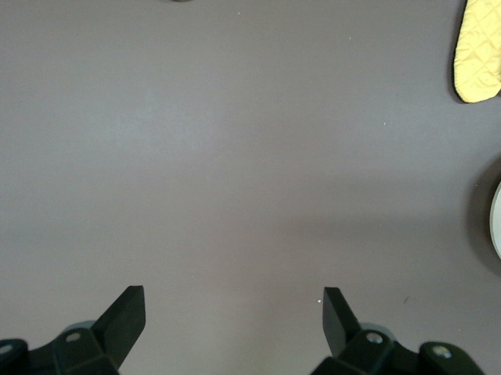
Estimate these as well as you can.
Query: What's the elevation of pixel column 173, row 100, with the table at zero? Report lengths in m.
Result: 0.000
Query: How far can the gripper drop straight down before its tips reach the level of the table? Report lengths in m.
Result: 0.463
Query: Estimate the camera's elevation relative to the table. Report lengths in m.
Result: 0.618
